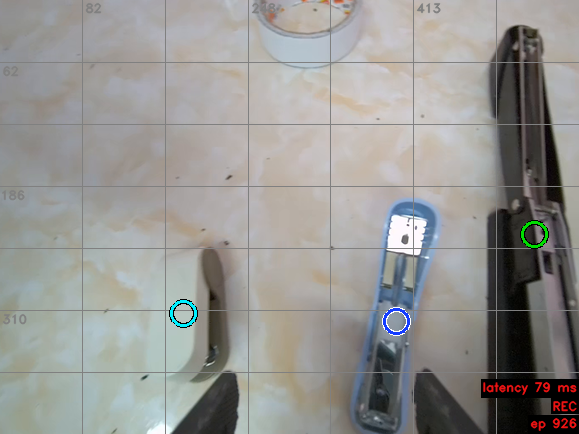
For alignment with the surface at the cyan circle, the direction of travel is left.
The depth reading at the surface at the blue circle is 14.9 centimetres.
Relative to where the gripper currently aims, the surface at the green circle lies 11.3 centimetres to the right and 1.6 centimetres up.
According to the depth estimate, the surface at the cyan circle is 13.3 centimetres from the camera.
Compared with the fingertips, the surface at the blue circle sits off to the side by 4.0 centimetres to the right.
